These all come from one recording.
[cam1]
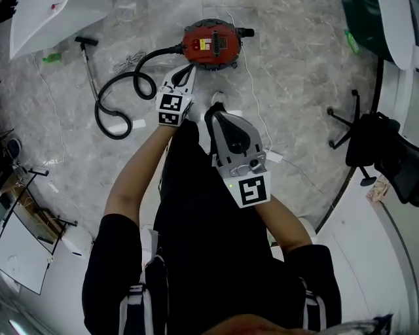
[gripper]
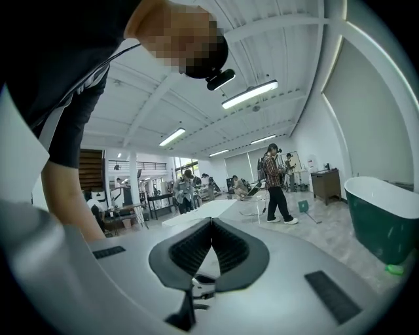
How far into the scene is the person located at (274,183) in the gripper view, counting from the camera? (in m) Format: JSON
{"value_m": 1.60}
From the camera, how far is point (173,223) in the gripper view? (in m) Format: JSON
{"value_m": 1.28}
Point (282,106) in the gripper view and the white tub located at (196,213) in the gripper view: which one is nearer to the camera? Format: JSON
{"value": "white tub located at (196,213) in the gripper view"}
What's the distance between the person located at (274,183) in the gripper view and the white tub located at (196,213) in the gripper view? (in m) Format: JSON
{"value_m": 1.49}
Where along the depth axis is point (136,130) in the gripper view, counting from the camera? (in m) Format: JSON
{"value_m": 2.49}
